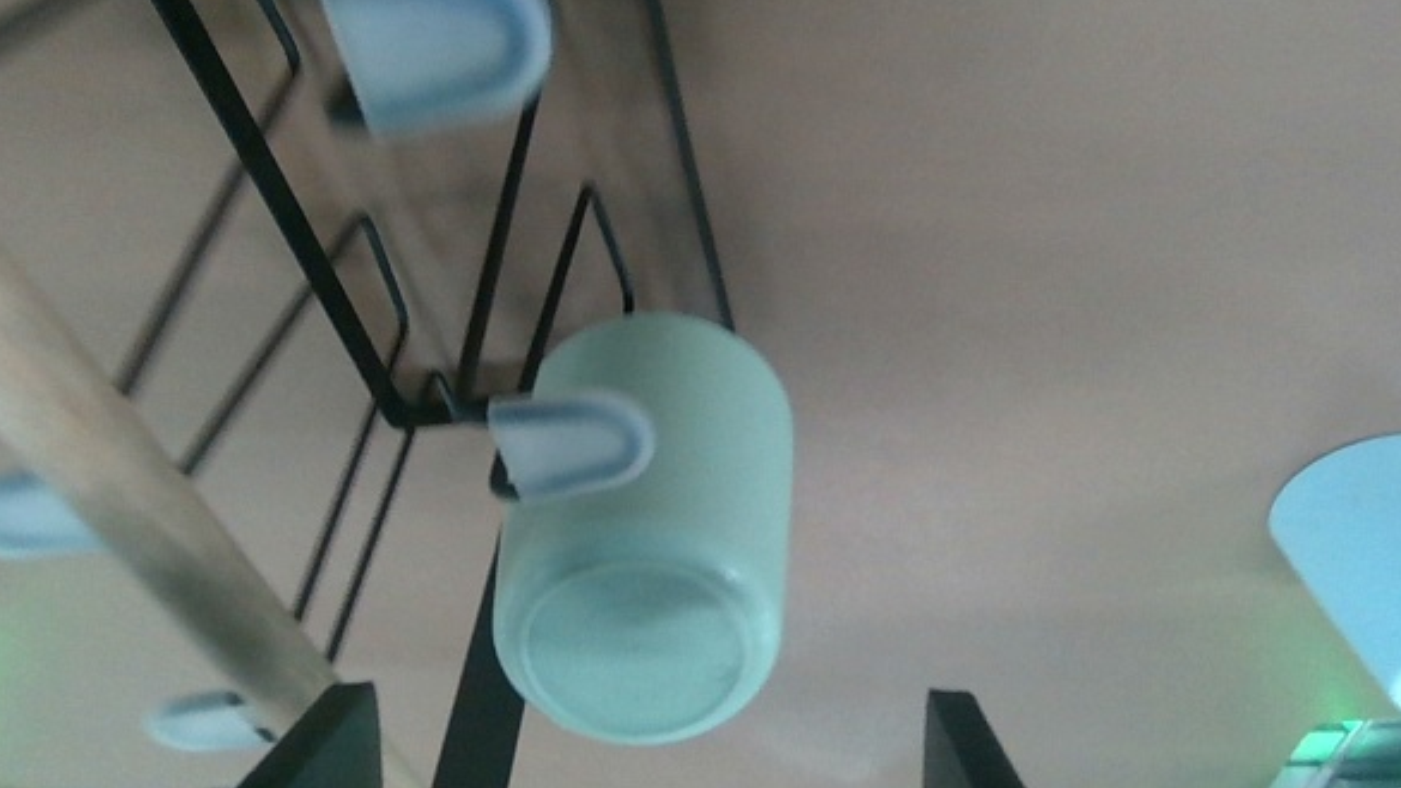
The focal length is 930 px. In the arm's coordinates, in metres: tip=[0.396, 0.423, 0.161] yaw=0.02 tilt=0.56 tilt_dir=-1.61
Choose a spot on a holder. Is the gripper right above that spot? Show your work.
Holder: pixel (678, 144)
Going straight down, the gripper lands at: (676, 517)
Gap right in the picture ≈ -0.006 m
Gap up in the picture ≈ 0.028 m
Picture right, in the arm's axes = (cos(yaw), sin(yaw)) = (cos(0.02), sin(0.02)) = (1.000, 0.020)
Picture up, in the arm's axes = (-sin(yaw), cos(yaw)) = (-0.020, 1.000)
Move = gap right * picture right + gap up * picture up = -0.006 * (1.000, 0.020) + 0.028 * (-0.020, 1.000) = (-0.007, 0.028) m
Target = tip + move = (0.396, 0.423) + (-0.007, 0.028) = (0.389, 0.451) m
Length of the move = sqrt((-0.007)^2 + 0.028^2) = 0.029 m
Lined up (within 0.02 m)? 0.029 >= 0.02, so no
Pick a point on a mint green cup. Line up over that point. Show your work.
Mint green cup: pixel (650, 544)
Going straight down, the gripper lands at: (676, 517)
Gap right in the picture ≈ -0.006 m
Gap up in the picture ≈ -0.002 m
Picture right, in the arm's axes = (cos(yaw), sin(yaw)) = (cos(0.02), sin(0.02)) = (1.000, 0.020)
Picture up, in the arm's axes = (-sin(yaw), cos(yaw)) = (-0.020, 1.000)
Move = gap right * picture right + gap up * picture up = -0.006 * (1.000, 0.020) + (-0.002) * (-0.020, 1.000) = (-0.006, -0.002) m
Target = tip + move = (0.396, 0.423) + (-0.006, -0.002) = (0.390, 0.421) m
Length of the move = sqrt((-0.006)^2 + (-0.002)^2) = 0.006 m
Lined up before the move (within 0.02 m)? 0.006 < 0.02, so yes
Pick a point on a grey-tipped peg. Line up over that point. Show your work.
Grey-tipped peg: pixel (568, 444)
Going straight down, the gripper lands at: (676, 517)
Gap right in the picture ≈ -0.015 m
Gap up in the picture ≈ 0.043 m
Picture right, in the arm's axes = (cos(yaw), sin(yaw)) = (cos(0.02), sin(0.02)) = (1.000, 0.020)
Picture up, in the arm's axes = (-sin(yaw), cos(yaw)) = (-0.020, 1.000)
Move = gap right * picture right + gap up * picture up = -0.015 * (1.000, 0.020) + 0.043 * (-0.020, 1.000) = (-0.016, 0.043) m
Target = tip + move = (0.396, 0.423) + (-0.016, 0.043) = (0.380, 0.466) m
Length of the move = sqrt((-0.016)^2 + 0.043^2) = 0.046 m
Lined up before the move (within 0.02 m)? 0.046 >= 0.02, so no
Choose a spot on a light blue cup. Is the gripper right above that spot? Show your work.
Light blue cup: pixel (1392, 571)
Going straight down, the gripper lands at: (676, 517)
Gap right in the picture ≈ 0.241 m
Gap up in the picture ≈ -0.109 m
Picture right, in the arm's axes = (cos(yaw), sin(yaw)) = (cos(0.02), sin(0.02)) = (1.000, 0.020)
Picture up, in the arm's axes = (-sin(yaw), cos(yaw)) = (-0.020, 1.000)
Move = gap right * picture right + gap up * picture up = 0.241 * (1.000, 0.020) + (-0.109) * (-0.020, 1.000) = (0.243, -0.104) m
Target = tip + move = (0.396, 0.423) + (0.243, -0.104) = (0.639, 0.319) m
Length of the move = sqrt(0.243^2 + (-0.104)^2) = 0.264 m
Lined up (within 0.02 m)? 0.264 >= 0.02, so no
